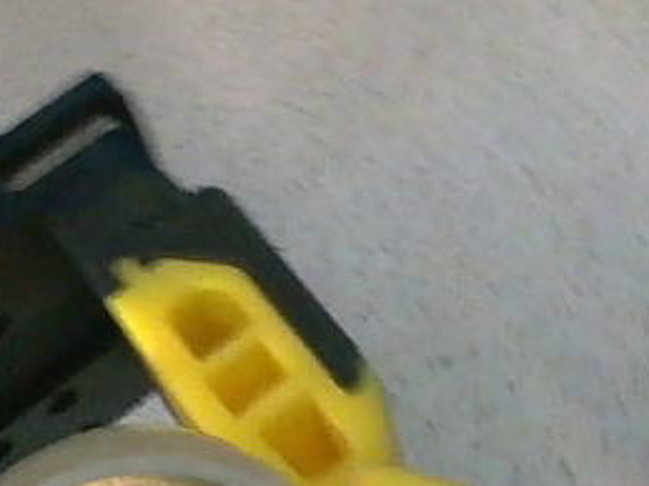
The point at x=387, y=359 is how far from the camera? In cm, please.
Approximately 43.4 cm.
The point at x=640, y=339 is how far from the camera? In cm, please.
Approximately 43.2 cm.
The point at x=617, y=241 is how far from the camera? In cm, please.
Approximately 46.3 cm.
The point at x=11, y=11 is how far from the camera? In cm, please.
Approximately 61.2 cm.
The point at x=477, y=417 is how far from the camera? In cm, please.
Approximately 41.5 cm.
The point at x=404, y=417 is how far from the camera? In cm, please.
Approximately 41.7 cm.
